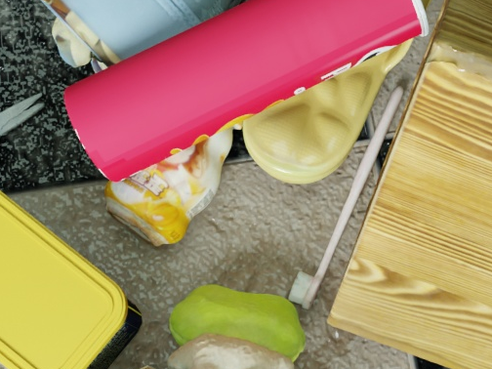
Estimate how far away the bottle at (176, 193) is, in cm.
62.1
